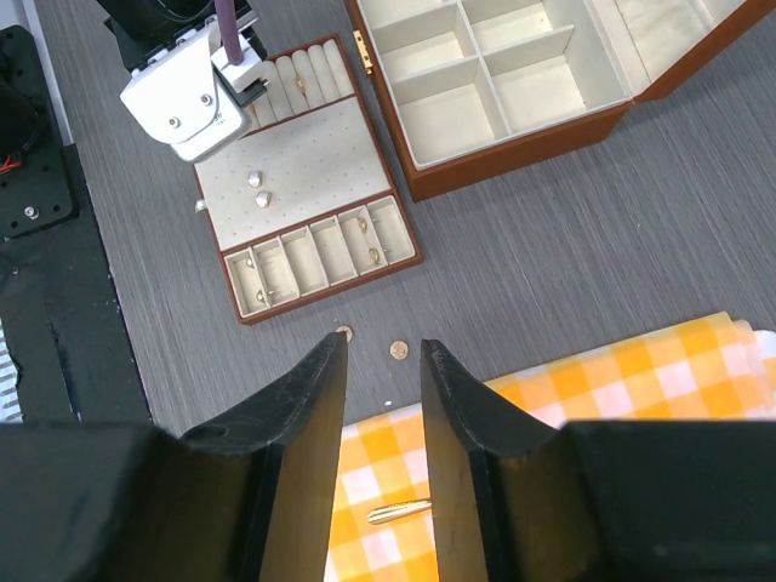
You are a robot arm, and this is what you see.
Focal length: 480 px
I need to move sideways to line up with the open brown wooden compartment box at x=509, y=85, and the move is ten centimetres right.
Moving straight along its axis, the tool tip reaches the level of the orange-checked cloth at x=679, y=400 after nine centimetres.
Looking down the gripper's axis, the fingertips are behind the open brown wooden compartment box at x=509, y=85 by thirty-two centimetres.
